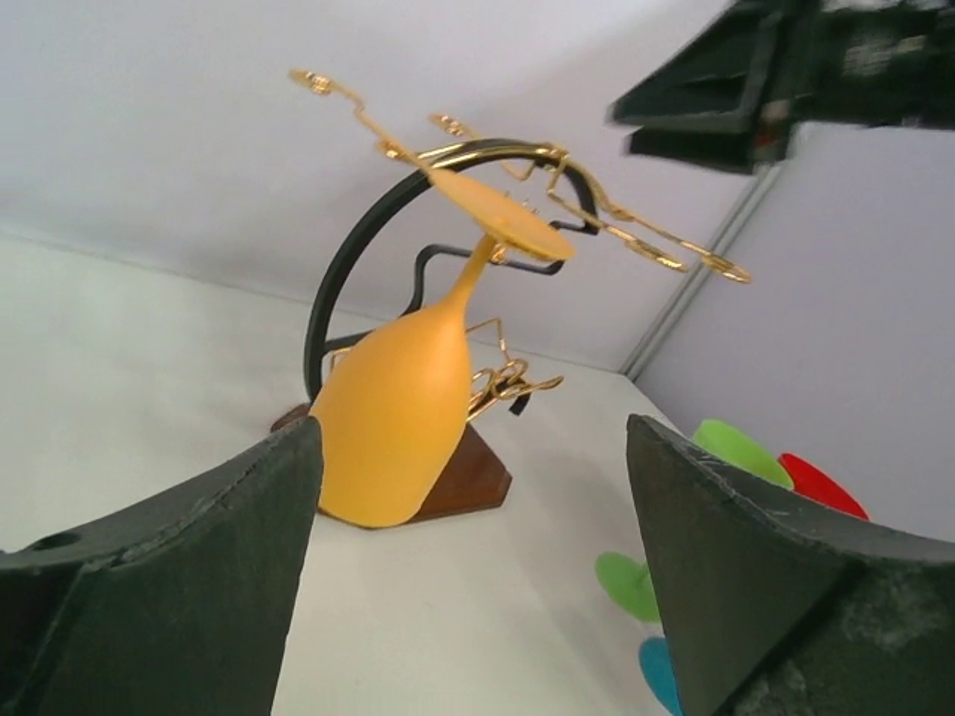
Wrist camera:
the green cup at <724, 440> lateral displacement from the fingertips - Right: 212mm
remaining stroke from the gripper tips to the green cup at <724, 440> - 183mm
